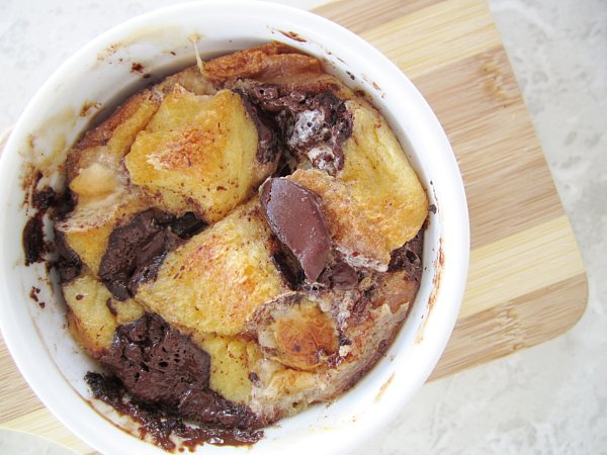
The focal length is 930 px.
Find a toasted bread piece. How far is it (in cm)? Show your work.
Location: (369, 192)
Opposite edges: (363, 103), (375, 269)
Apparent span = sqrt((375 - 363)**2 + (269 - 103)**2) = 166 px
Real span ~ 3.2 cm
Depth = focal length * real span / apparent span = 930 * 3.2 / 166 = 17.9 cm
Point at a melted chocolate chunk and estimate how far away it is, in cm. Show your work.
Location: (168, 385)
Opposite edges: (111, 345), (251, 442)
Apparent span = sqrt((251 - 111)**2 + (442 - 345)**2) = 170 px
Real span ~ 3.4 cm
Depth = focal length * real span / apparent span = 930 * 3.4 / 170 = 18.6 cm
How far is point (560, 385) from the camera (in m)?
0.242
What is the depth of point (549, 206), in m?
0.208
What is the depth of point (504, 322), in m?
0.210
